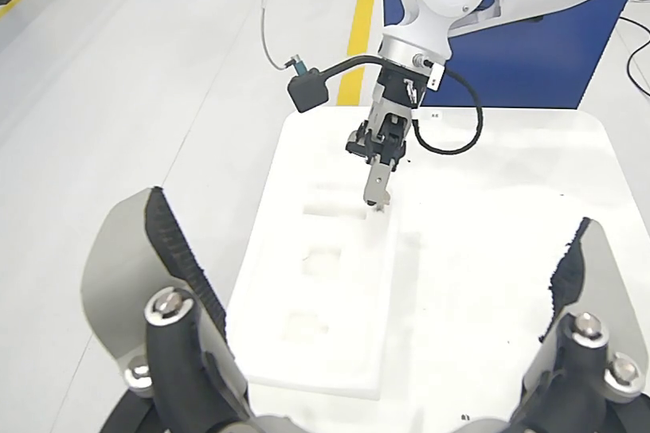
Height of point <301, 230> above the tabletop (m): 0.03
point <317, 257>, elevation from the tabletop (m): 0.03
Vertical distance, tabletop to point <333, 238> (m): 0.03
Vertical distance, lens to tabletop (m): 0.49
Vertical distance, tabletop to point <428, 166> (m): 0.00
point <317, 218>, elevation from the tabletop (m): 0.03
